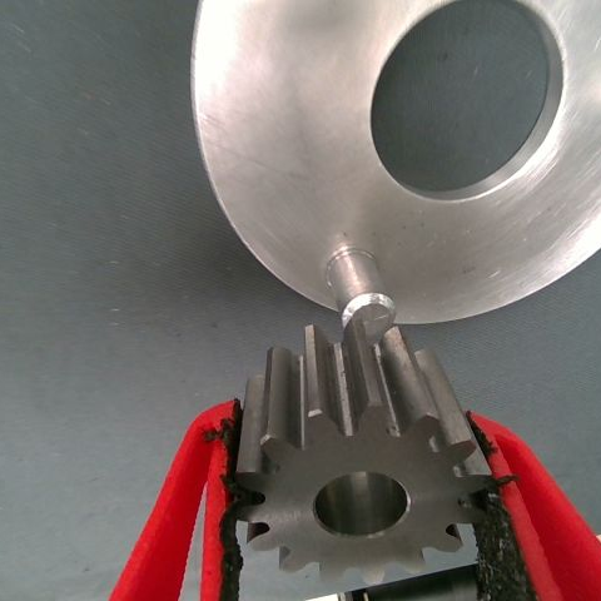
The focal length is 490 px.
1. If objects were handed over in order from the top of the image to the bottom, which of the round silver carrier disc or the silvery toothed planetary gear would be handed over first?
the round silver carrier disc
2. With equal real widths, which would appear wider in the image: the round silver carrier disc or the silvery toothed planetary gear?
the silvery toothed planetary gear
